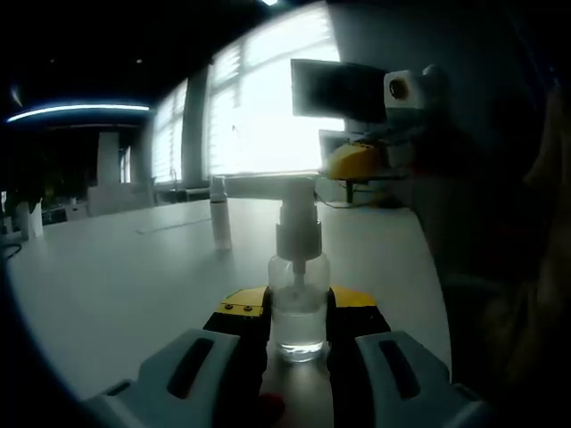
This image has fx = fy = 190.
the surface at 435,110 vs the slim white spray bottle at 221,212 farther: slim white spray bottle at 221,212
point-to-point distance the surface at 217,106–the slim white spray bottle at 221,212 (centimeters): 224.1
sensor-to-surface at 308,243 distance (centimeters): 8.5
